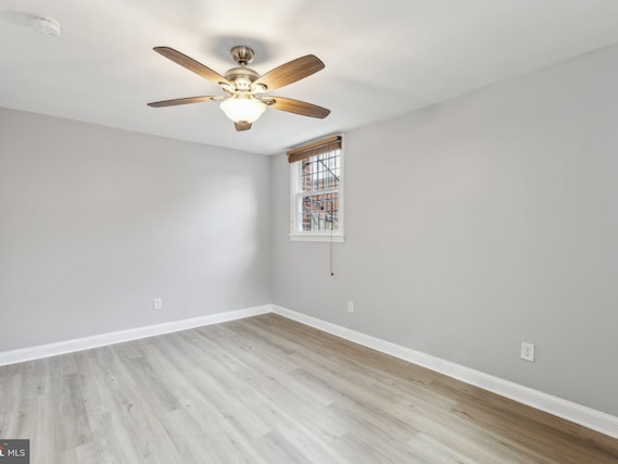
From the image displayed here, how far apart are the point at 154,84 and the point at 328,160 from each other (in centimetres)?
221

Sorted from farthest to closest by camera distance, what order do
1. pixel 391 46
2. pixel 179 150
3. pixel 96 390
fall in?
pixel 179 150, pixel 96 390, pixel 391 46

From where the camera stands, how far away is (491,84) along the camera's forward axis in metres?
2.56

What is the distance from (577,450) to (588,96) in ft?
7.16

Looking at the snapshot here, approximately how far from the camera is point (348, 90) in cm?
265

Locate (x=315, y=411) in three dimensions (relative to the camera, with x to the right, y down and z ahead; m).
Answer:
(0.04, 1.26, 2.27)

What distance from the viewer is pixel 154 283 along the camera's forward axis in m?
3.84

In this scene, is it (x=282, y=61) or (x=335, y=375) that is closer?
(x=282, y=61)

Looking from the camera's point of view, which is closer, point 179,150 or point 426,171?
point 426,171

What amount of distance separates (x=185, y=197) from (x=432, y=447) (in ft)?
11.8

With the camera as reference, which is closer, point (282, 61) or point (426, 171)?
point (282, 61)

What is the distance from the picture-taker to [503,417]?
2.22 m

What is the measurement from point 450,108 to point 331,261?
207 centimetres

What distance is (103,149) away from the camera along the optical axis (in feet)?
11.4

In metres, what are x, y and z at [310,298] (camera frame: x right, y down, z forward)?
(0.01, 0.88, 4.30)

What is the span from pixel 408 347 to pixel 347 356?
615mm

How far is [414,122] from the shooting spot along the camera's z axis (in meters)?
3.12

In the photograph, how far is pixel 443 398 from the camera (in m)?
2.47

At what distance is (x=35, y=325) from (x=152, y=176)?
75.5 inches

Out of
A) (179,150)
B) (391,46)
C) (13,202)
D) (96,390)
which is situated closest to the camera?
(391,46)

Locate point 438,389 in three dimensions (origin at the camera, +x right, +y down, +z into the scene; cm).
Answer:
(103, 126, 261)

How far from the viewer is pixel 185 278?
161 inches

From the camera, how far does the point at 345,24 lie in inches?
70.9
